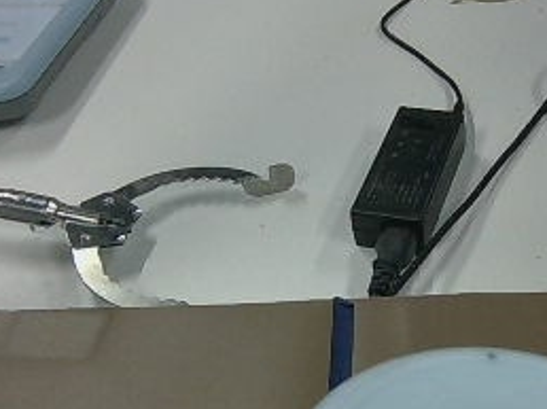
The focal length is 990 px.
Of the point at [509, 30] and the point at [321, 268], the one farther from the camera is the point at [509, 30].
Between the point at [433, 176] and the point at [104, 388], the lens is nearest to the point at [104, 388].
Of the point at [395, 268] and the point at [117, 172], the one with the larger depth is the point at [117, 172].
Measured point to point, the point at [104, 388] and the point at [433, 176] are 24.2 centimeters apart.
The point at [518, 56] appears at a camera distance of 72.0 centimeters.
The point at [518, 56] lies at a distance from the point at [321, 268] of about 25.0 centimeters.
